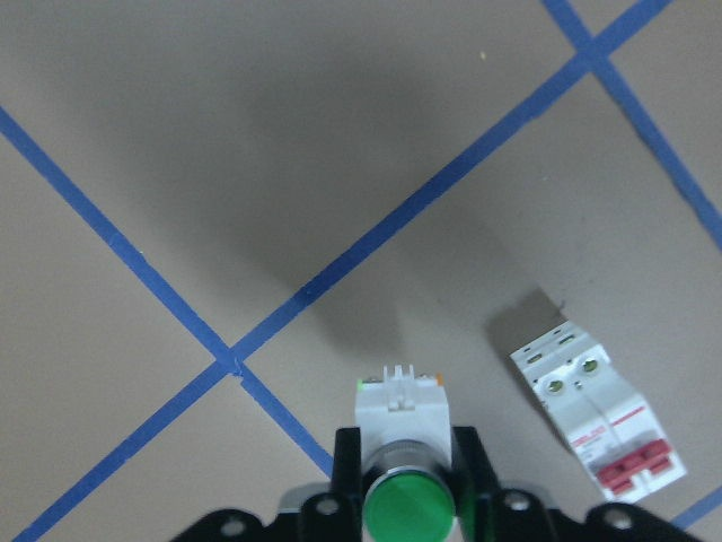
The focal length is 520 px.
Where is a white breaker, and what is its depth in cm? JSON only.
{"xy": [607, 424], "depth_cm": 22.6}
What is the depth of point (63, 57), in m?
0.26
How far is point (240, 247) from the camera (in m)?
0.28
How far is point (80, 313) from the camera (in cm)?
28.8
